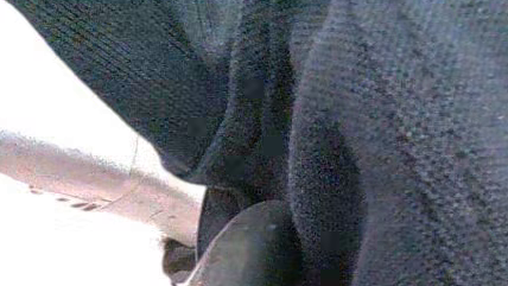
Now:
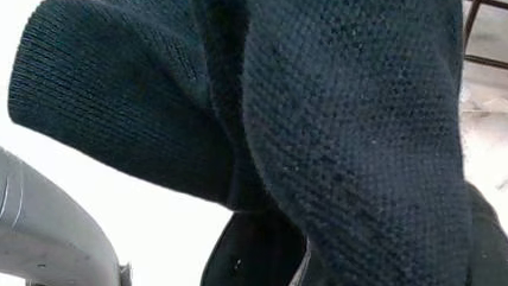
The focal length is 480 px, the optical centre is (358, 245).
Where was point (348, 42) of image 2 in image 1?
moved
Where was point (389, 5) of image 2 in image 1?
moved
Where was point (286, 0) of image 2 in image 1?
moved
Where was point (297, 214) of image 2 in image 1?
on the gripper
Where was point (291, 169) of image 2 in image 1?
on the gripper
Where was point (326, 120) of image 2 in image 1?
moved
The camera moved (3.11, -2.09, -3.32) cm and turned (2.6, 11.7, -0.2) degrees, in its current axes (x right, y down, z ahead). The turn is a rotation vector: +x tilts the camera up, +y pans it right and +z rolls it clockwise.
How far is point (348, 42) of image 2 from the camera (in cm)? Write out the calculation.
Same point in image 1: it moved, so can't triangulate
Estimated depth ≈ 5.7 cm
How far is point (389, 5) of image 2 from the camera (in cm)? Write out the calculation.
Same point in image 1: it moved, so can't triangulate
Estimated depth ≈ 5.9 cm
